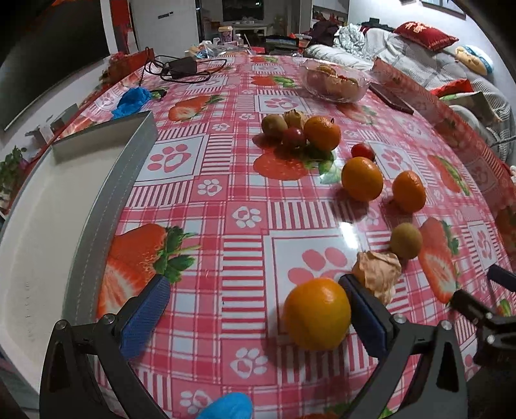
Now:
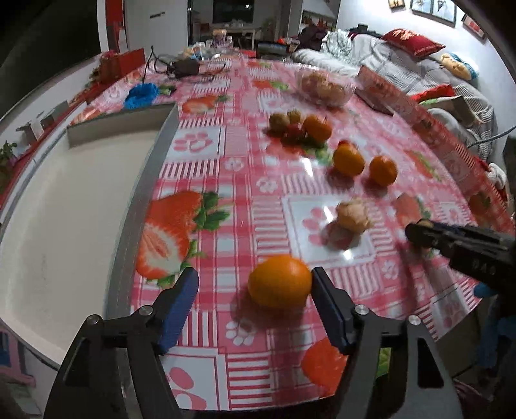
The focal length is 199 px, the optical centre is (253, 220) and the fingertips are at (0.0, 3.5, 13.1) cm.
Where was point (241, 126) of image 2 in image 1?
[228, 133]
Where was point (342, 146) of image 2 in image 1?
[355, 157]
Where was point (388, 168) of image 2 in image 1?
[418, 189]
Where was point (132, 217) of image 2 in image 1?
[83, 258]
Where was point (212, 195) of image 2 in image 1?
[177, 231]
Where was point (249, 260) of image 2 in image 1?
[210, 324]
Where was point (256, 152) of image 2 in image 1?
[241, 168]
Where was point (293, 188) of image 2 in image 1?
[283, 221]
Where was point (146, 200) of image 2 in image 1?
[106, 235]
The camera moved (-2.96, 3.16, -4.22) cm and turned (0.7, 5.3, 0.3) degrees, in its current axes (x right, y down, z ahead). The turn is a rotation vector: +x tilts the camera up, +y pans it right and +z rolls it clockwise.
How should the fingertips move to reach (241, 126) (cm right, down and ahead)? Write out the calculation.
Match in image 1: (228, 133)
Lens distortion: small
Corrected for the turn = (228, 133) rotated by (-0.7, -5.3, -0.3) degrees = (209, 135)
Disparity in x = 209 - 241 = -32 px
Pixels from centre = 209 - 253 = -44 px
Depth = (focal length × move right - pixels from centre × move ahead) / disparity = (199 × (-2.96) - (-44) × (-4.22)) / (-32) = (-589.04 - 185.68) / (-32) = -774.72 / (-32) = 24.2 cm
Right of the camera ≈ -1.6 cm
Down from the camera ≈ -12.5 cm
From the fingertips = (right, down, depth) - fingertips = (-1.6, -12.5, 24.2) - (0.0, 3.5, 13.1) = (-1.6, -16.0, 11.1) cm
Between the fingers? no
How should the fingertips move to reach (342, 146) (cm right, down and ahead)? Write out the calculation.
Match in image 1: (355, 157)
Lens distortion: too large to triangulate
Depth ≈ 18.2 cm
Right of the camera ≈ 9.3 cm
Down from the camera ≈ -7.7 cm
From the fingertips = (right, down, depth) - fingertips = (9.3, -7.7, 18.2) - (0.0, 3.5, 13.1) = (9.3, -11.2, 5.1) cm
Between the fingers? no
